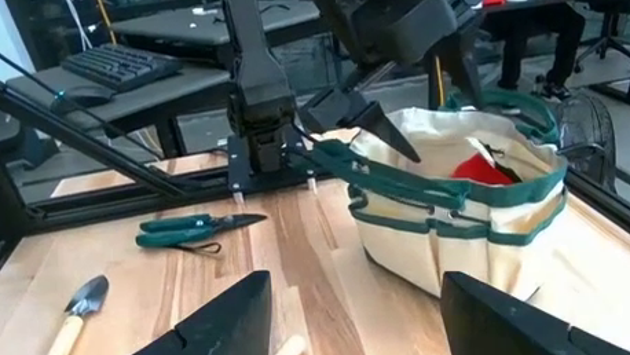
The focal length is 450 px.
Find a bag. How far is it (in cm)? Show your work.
Pixel: (440, 224)
Edge pixels: (352, 198), (563, 208)
Size in pixels = sqrt((563 - 352)^2 + (208 - 198)^2) = 211 px
True size: about 17.6 cm
Distance from the camera = focal length * true size / size in pixels = 450 * 17.6 / 211 = 37.5 cm
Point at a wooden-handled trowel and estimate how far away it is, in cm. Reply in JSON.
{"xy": [85, 304], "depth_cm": 46.9}
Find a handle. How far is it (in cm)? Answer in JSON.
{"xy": [70, 329], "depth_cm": 43.8}
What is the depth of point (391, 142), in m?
0.399
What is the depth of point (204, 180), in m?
0.676
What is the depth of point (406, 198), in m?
0.364
